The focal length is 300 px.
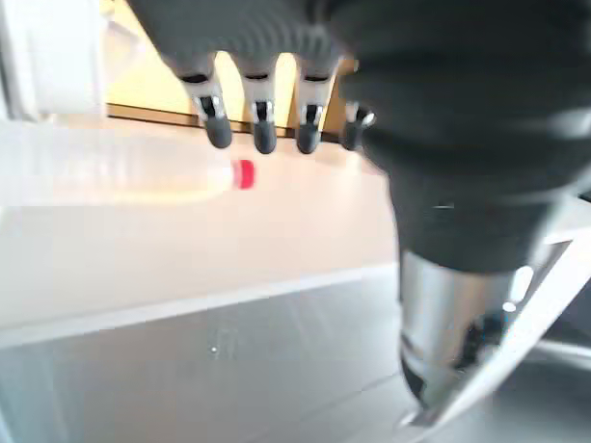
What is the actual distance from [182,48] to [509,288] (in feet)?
0.364

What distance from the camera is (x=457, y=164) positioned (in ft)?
0.204

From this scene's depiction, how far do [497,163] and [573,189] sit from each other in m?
0.019

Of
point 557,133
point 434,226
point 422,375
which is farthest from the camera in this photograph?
point 422,375

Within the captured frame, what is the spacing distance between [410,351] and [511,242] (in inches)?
2.33

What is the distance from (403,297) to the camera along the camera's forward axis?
10.3 cm

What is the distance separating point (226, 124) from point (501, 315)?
142 millimetres

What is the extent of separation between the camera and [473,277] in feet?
0.271

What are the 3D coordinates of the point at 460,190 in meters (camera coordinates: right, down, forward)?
(0.036, -0.007, 0.066)

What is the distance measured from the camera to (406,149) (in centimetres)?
6.8

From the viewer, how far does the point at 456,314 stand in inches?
3.64

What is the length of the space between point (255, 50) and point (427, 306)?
0.089 meters

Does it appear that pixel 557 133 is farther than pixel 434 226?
No

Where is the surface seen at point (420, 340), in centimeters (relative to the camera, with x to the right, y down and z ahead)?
(4.5, 4.3, 10.5)

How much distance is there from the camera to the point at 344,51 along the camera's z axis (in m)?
0.066

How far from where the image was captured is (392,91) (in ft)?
0.202

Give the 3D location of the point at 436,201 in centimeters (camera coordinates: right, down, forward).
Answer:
(3.4, -0.5, 7.2)

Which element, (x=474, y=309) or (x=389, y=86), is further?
(x=474, y=309)

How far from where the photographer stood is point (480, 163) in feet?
0.199

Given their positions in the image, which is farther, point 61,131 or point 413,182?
point 61,131

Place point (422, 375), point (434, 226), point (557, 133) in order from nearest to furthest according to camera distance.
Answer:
1. point (557, 133)
2. point (434, 226)
3. point (422, 375)

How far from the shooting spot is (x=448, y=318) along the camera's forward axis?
94mm
